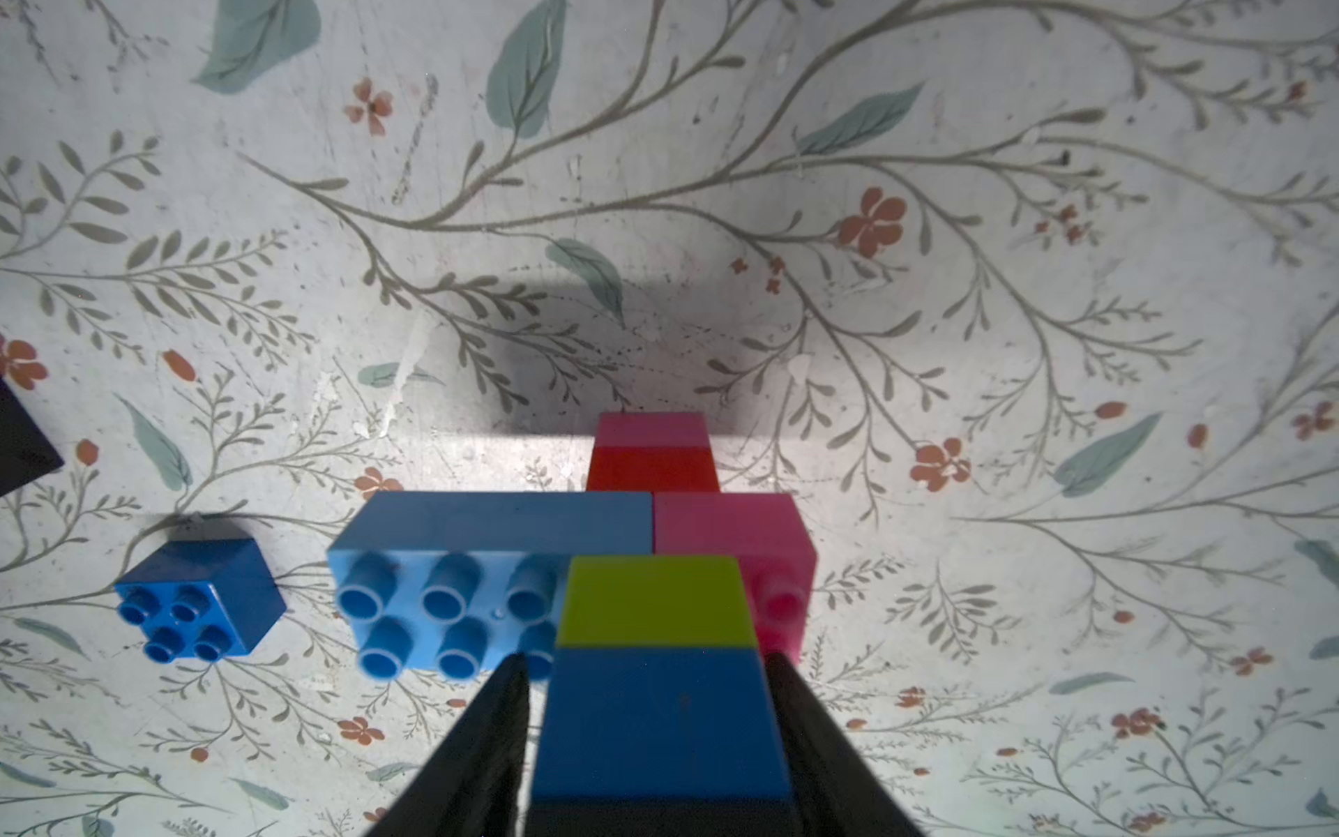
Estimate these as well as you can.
Prompt: In a depth map coloured red for near and blue for far, would the lime green brick located at (639, 600) be redder than the pink brick located at (625, 428)?
(A) yes (B) no
Response: A

Prompt: With +z pointing forward from the camera, does the pink brick located at (625, 428) have the greater z coordinate compared with the lime green brick located at (639, 600)?
(A) no (B) yes
Response: B

Prompt: If you cropped rows off the bottom of the photo one at a time, which of the pink brick located at (625, 428) or the lime green brick located at (639, 600) would disappear first?
(A) the pink brick (B) the lime green brick
Response: B

Prompt: If a banner gradually covered the image from the bottom up, which of the pink brick located at (625, 428) or the lime green brick located at (639, 600) would be hidden first?
(A) the pink brick (B) the lime green brick
Response: B

